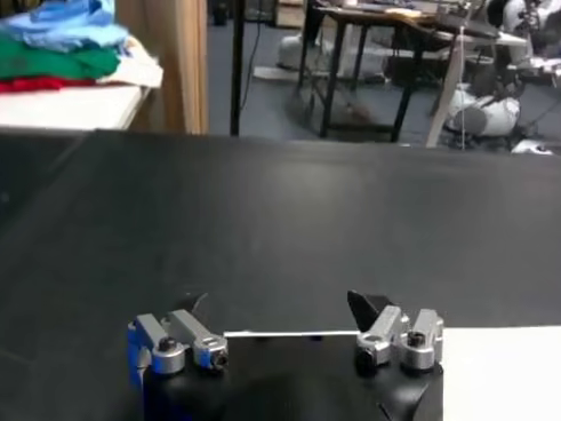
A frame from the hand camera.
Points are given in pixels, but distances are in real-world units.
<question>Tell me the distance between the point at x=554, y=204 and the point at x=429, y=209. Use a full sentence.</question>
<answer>The straight-line distance between the point at x=554, y=204 and the point at x=429, y=209 is 17.7 cm.</answer>
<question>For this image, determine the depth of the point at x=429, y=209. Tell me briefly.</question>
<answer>The point at x=429, y=209 sits 45.1 cm from the camera.</answer>
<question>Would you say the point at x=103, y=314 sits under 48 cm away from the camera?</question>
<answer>Yes</answer>
